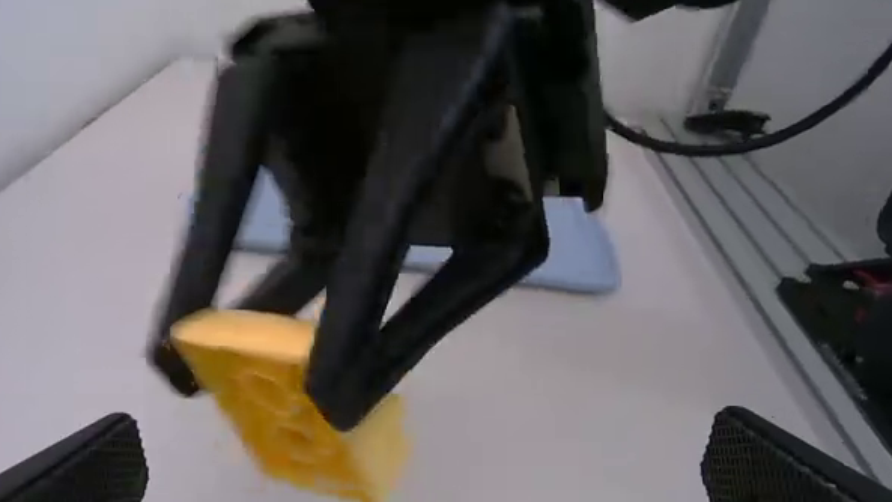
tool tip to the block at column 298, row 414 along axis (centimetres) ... 1.1
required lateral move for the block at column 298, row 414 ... left
